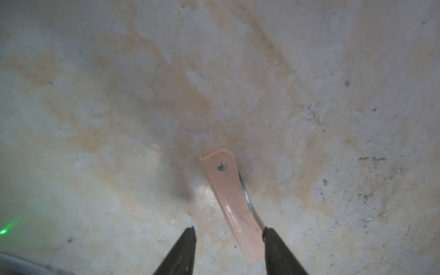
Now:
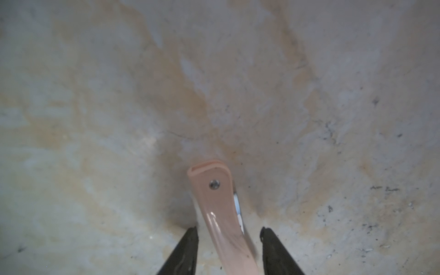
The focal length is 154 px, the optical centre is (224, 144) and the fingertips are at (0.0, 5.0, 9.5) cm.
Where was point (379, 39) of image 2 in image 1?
[339, 33]
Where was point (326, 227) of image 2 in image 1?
[324, 200]
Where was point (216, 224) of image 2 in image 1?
[227, 205]
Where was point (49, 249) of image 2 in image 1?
[92, 238]
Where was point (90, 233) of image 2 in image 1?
[124, 221]
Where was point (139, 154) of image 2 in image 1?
[160, 149]
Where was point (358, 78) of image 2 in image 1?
[328, 66]
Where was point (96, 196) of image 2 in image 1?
[127, 188]
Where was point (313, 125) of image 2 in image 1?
[297, 109]
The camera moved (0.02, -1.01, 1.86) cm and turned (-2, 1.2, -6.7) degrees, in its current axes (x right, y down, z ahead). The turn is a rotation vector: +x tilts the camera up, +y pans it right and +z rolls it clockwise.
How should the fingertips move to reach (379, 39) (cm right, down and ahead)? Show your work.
In image 1: (339, 33)
Lens distortion: small
Corrected for the turn = (339, 33) rotated by (2, -1.2, 6.7) degrees = (349, 41)
Parallax in x = 349 − 379 = -30 px
Pixels from centre = 349 − 224 = 125 px
Depth = (focal length × move right − pixels from centre × move ahead) / parallax = (154 × 0.02 − 125 × 1.86) / (-30) = (3.08 − 232.5) / (-30) = -229.42 / (-30) = 7.6 cm
Right of the camera ≈ 7.6 cm
Down from the camera ≈ -4.9 cm
Offset = (right, down, depth) − fingertips = (7.6, -4.9, 7.6) − (0.0, 5.0, 9.5) = (7.6, -9.9, -1.9) cm
Between the fingers? no
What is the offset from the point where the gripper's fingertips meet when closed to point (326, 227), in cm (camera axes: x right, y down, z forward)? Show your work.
In image 1: (324, 200)
Lens distortion: small, but non-square pixels can throw off triangulation
Depth ≈ 12.1 cm
Right of the camera ≈ 8.0 cm
Down from the camera ≈ 6.0 cm
Offset = (right, down, depth) − fingertips = (8.0, 6.0, 12.1) − (0.0, 5.0, 9.5) = (8.0, 1.0, 2.6) cm
Between the fingers? no
